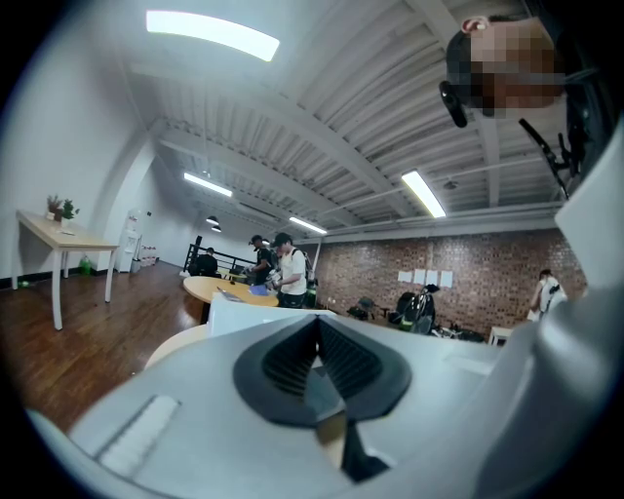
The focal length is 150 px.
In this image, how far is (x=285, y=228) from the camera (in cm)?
459.5

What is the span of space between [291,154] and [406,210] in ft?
7.26

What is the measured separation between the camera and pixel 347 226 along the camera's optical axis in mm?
3745

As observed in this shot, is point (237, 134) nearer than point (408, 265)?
Yes

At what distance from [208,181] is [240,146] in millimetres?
966

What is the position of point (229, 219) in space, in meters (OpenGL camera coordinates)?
(-2.395, 0.720, -4.020)

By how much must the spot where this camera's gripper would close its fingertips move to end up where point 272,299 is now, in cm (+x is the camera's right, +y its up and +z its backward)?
(-36.7, -48.0, -121.5)

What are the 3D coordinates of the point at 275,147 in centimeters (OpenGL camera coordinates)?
(-52.5, 146.0, -195.9)

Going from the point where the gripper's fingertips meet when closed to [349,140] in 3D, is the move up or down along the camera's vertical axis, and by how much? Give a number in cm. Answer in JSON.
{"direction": "up", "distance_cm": 134.3}

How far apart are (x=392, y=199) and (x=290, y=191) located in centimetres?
180.5

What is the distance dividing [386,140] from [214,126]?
7.843ft

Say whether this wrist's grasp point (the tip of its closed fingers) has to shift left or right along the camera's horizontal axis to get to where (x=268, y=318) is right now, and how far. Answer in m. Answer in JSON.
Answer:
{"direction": "left", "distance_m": 0.108}

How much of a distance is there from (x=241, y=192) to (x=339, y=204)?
2605mm

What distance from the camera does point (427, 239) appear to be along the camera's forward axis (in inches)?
93.45

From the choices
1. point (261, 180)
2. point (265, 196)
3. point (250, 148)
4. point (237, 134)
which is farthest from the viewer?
point (265, 196)

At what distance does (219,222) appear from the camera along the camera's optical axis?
3908 mm

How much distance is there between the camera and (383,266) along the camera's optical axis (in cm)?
298.4

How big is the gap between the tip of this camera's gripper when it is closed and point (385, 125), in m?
1.92

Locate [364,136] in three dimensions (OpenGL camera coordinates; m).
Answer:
(0.641, 1.274, -1.459)

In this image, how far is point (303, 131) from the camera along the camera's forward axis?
131.8 centimetres

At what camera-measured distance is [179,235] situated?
349.1 cm

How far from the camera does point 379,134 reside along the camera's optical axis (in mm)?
1358

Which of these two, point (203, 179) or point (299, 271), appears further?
point (203, 179)

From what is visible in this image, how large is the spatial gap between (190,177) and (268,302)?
2846mm

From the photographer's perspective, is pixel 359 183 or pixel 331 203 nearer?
pixel 359 183

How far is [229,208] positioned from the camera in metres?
4.01

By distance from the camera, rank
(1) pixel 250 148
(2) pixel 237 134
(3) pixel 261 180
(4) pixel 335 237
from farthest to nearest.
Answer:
(4) pixel 335 237
(3) pixel 261 180
(1) pixel 250 148
(2) pixel 237 134
